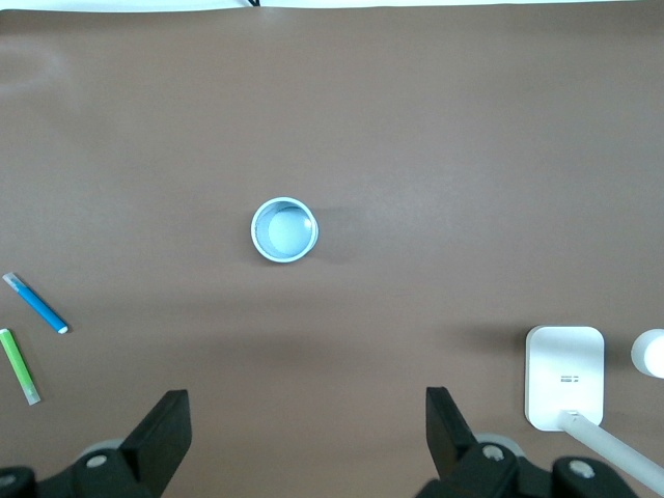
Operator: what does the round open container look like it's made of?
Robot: It looks like smooth plastic, though it could be another glossy material.
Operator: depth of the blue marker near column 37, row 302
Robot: 644 mm
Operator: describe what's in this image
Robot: A top-down view of a brownish-grey surface with a light blue cup near the middle, a blue and a green marker at the left, a white lamp-like device with an arm at the lower right, a white round object at the right edge, and black gripper fingers at the bottom.
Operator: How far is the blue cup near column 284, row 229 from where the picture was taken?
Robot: 639 mm
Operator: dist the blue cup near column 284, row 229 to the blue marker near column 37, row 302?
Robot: 418 mm
